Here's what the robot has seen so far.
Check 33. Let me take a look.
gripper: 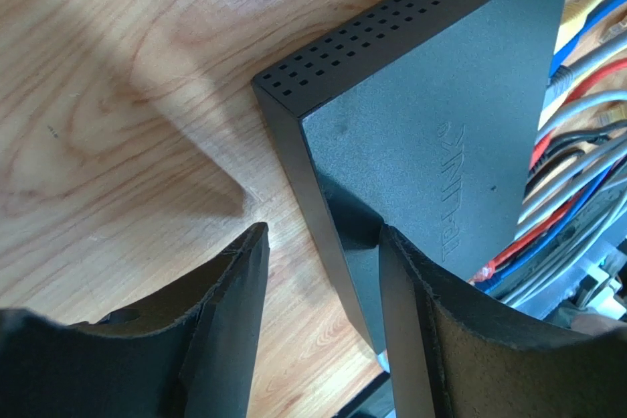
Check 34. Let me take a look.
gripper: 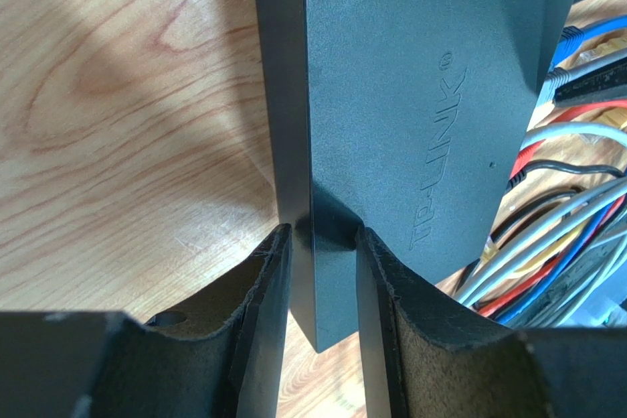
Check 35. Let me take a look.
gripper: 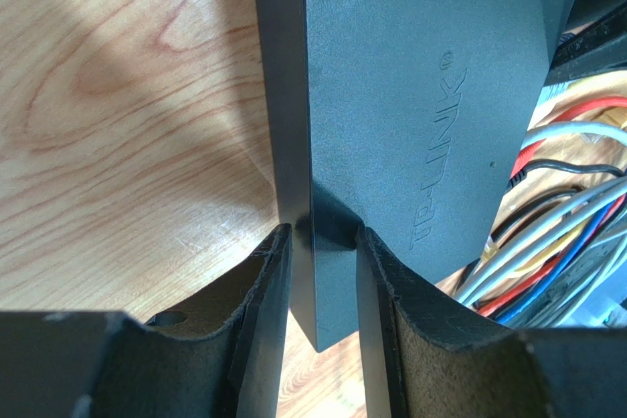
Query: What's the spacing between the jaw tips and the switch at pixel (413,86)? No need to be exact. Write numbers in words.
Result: Six centimetres
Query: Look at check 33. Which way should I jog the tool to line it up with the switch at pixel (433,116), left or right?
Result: Right
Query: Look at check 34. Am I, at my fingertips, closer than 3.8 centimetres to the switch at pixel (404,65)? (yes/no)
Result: No
